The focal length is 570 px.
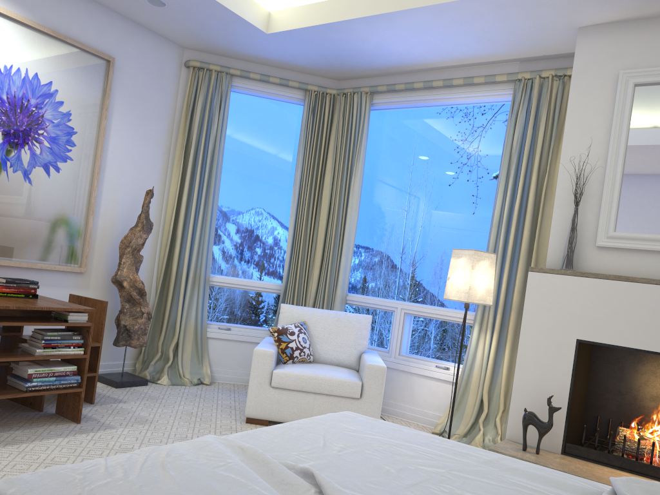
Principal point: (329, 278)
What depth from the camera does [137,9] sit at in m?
3.76

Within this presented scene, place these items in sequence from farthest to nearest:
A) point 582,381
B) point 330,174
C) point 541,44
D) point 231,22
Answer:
1. point 330,174
2. point 231,22
3. point 541,44
4. point 582,381

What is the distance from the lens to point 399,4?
3283mm

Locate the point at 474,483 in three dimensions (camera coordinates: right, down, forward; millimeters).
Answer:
(316, 448, 1247)

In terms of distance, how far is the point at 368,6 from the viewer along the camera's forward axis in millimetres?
3405

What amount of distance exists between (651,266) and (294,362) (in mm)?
2069

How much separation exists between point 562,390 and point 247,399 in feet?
5.76

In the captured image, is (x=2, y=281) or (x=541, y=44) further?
(x=541, y=44)

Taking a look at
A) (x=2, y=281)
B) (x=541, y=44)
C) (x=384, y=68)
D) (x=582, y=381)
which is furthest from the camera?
(x=384, y=68)

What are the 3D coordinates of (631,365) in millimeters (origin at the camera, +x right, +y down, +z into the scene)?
(1709, 493, 3237)

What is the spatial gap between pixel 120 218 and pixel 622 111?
3235 millimetres

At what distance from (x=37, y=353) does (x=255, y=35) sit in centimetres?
250

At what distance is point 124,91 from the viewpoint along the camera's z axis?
13.0 feet

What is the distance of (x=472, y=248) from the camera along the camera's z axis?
3.93 meters

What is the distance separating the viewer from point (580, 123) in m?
3.15

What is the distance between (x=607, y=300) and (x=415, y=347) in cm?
144

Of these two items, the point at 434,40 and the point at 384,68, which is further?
the point at 384,68

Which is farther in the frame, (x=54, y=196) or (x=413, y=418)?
(x=413, y=418)

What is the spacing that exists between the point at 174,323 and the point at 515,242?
8.28 feet

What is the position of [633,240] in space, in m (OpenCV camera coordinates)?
(1.56, -0.20, 2.94)

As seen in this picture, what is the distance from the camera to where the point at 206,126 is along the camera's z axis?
14.1 feet

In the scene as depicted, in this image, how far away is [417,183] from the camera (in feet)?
13.8

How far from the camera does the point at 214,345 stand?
4446 millimetres
